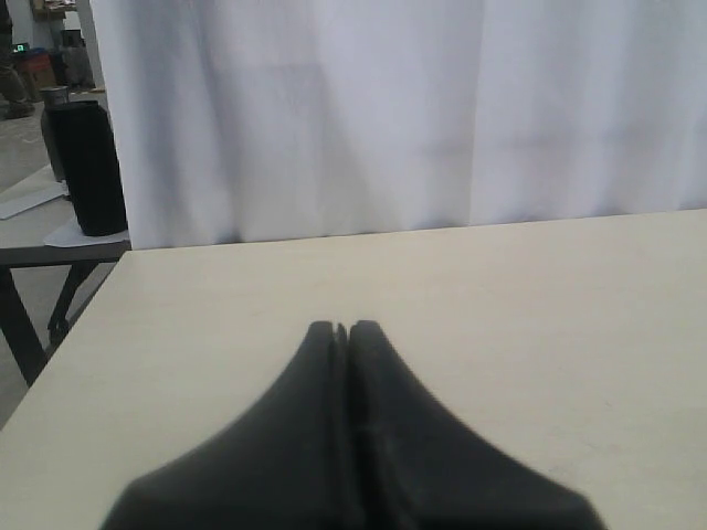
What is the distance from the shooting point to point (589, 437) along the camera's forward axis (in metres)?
0.377

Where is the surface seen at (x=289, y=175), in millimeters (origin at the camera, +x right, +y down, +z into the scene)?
(-77, -82, 680)

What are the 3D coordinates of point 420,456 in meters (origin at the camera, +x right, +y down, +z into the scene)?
(0.008, 0.026, 0.065)

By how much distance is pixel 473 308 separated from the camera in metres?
0.532

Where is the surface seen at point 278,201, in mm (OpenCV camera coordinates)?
(-93, -50, 695)

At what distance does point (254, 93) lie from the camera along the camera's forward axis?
25.10 inches

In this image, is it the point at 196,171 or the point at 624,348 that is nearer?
the point at 624,348

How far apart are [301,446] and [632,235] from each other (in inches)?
27.11

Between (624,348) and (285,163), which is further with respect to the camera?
(285,163)

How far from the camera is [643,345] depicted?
0.468m

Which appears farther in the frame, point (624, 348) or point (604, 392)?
point (624, 348)

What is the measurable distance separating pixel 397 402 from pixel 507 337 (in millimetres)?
430

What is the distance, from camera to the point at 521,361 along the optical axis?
1.490 ft

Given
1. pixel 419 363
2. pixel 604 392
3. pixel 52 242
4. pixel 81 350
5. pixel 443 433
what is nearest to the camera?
pixel 443 433

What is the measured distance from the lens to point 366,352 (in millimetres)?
99

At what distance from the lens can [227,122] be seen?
2.129 feet

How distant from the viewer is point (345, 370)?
10.1cm

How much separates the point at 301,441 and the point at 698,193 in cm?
79.3

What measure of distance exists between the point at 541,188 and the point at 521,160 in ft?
0.157

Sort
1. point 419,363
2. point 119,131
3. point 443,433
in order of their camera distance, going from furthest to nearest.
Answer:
point 119,131 > point 419,363 > point 443,433

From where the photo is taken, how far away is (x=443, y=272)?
60.4 centimetres

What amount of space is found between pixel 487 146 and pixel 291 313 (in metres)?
0.326

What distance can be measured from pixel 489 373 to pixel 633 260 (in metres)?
0.273
